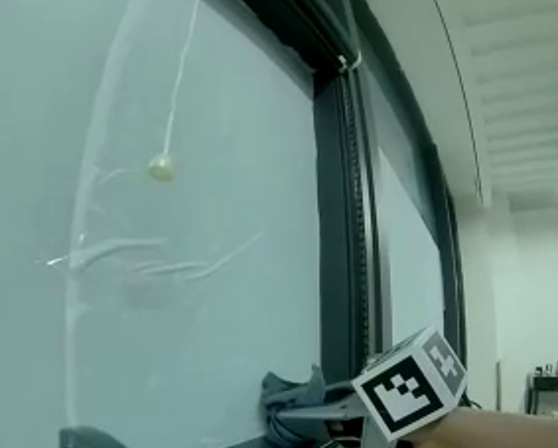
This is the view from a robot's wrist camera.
am i right that the spot at 73,381 is further from camera than the spot at 139,113
nope

What is the distance between the camera and the cloth at 294,401? (in centimeters) Leave out the unit.
29.4

Which one is more in the foreground, the spot at 77,231 or the spot at 450,200?
spot at 77,231

Which of the spot at 499,338 or the spot at 166,320 is the shorter distance from the camera?
spot at 166,320

How far does the camera sit from the spot at 468,279? (in centimeters) Leave out the unit.
236.3

Straight-line distance, the cloth at 294,401 to the spot at 166,320? (in centimeters) Leave out the unit.
17.2

